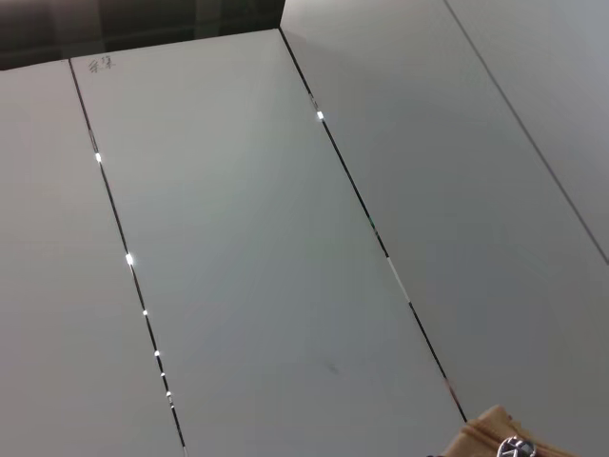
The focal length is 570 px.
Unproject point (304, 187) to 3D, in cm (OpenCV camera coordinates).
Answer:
(-1.2, -7.6, 101.3)

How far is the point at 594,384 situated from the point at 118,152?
0.780 metres

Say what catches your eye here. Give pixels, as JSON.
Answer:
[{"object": "bag", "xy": [481, 436]}]

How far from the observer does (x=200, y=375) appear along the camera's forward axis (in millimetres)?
836

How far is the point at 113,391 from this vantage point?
80.7cm

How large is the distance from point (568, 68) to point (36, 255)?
75.5 cm

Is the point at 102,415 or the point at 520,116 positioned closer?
the point at 520,116

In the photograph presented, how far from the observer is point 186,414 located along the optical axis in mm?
811

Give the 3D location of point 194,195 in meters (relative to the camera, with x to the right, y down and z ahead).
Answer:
(-0.195, -0.057, 0.965)

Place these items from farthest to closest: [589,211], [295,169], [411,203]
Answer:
[295,169] → [411,203] → [589,211]

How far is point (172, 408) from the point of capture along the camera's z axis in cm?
81.2

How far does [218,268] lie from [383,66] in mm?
407

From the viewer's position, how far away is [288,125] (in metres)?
1.072

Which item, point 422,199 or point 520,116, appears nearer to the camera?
point 520,116

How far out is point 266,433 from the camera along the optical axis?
2.689 ft

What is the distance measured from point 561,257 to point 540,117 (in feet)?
0.526

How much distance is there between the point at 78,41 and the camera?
3.263 m

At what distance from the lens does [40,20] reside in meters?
2.958
